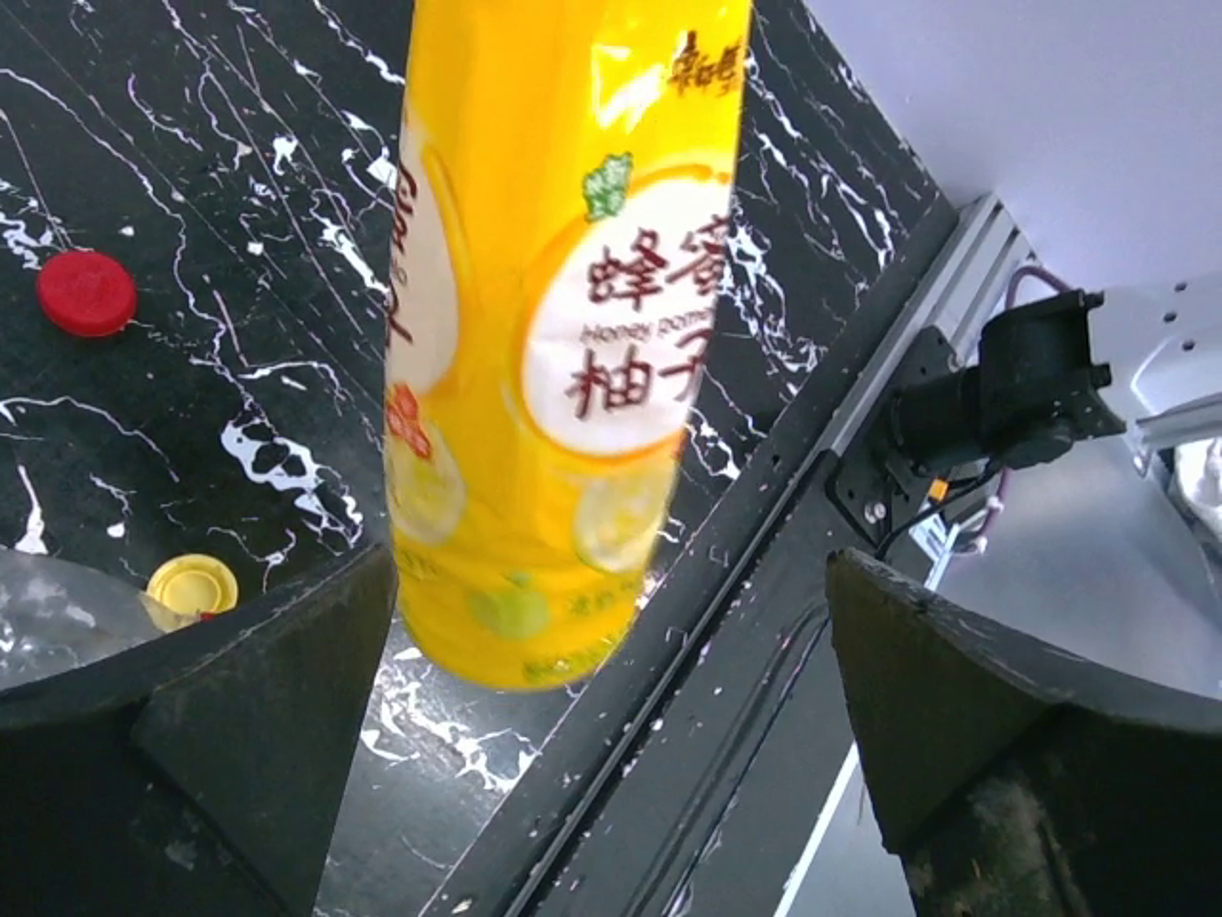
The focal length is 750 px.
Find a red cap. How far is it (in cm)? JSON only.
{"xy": [88, 291], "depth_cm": 28.7}
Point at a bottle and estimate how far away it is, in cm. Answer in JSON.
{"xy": [556, 325], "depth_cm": 12.1}
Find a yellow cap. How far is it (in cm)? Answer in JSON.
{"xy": [193, 583], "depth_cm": 29.0}
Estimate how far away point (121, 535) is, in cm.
28.4
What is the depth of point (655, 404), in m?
0.140
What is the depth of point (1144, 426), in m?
0.749
